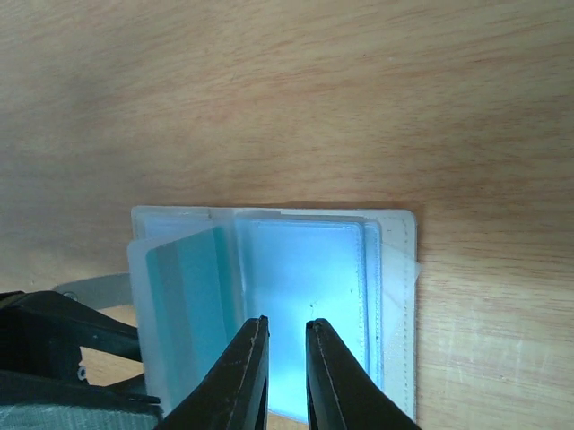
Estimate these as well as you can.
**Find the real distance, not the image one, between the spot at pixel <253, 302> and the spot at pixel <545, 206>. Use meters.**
0.124

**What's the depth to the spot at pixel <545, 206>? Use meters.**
0.116

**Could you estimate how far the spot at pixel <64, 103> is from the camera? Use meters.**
0.231

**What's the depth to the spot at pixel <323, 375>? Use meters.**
0.069

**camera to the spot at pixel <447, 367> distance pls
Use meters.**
0.138

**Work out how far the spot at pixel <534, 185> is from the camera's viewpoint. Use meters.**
0.117

